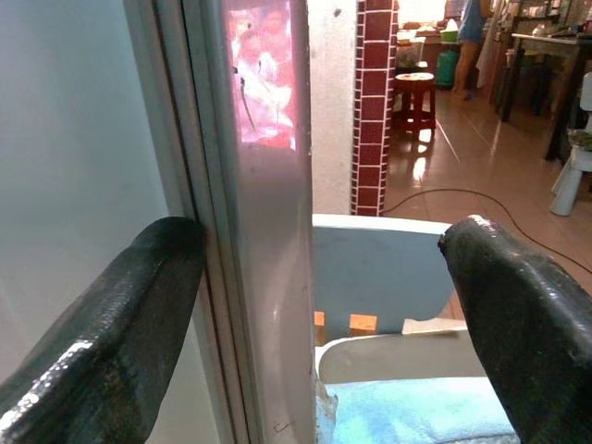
Q: Checking: how far is the surface at (529,316) from my camera right now?
A: 0.066 m
Q: How far is the surface at (506,290) from me, looking through this camera?
A: 0.072 m
Q: Using depth, how far is the surface at (273,392) from the surface at (529,316)?
A: 0.091 m
Q: What depth would a depth sensor at the camera report for the surface at (374,167)?
A: 0.808 m
Q: whether the surface at (229,13) is farther from the viewer than the surface at (273,392)
A: no
